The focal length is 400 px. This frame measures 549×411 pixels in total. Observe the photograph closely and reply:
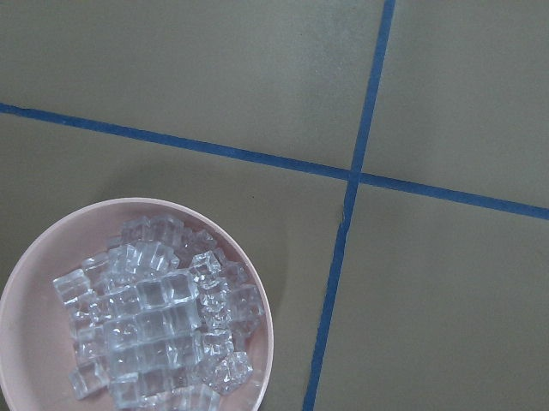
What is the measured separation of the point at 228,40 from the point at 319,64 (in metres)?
0.093

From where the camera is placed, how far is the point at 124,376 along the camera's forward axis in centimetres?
31.9

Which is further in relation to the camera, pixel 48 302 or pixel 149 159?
pixel 149 159

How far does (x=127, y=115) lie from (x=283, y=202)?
17.7 centimetres

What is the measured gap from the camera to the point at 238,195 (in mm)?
379

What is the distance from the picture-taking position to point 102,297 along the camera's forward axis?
1.092 feet

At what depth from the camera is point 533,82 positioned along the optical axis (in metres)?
0.370

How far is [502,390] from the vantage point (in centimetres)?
35.5

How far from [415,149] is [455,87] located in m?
0.070

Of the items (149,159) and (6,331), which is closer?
(6,331)

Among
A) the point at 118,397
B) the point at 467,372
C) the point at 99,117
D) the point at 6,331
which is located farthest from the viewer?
the point at 99,117

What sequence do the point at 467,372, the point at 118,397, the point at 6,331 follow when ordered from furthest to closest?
the point at 467,372, the point at 118,397, the point at 6,331

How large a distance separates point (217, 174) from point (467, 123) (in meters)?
0.240

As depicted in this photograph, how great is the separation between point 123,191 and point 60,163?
0.230 feet

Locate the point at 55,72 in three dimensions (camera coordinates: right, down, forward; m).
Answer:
(-0.221, -0.133, 0.398)

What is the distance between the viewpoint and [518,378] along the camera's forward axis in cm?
35.5

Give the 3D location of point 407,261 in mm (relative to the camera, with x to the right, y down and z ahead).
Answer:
(122, 53, 366)

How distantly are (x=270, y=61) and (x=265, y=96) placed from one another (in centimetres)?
3.5

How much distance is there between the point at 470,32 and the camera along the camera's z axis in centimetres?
37.6

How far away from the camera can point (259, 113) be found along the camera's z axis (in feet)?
1.256

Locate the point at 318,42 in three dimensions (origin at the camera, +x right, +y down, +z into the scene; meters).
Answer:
(0.042, -0.157, 0.384)

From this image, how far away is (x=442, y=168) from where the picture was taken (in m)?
0.370

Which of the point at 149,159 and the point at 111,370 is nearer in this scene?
the point at 111,370
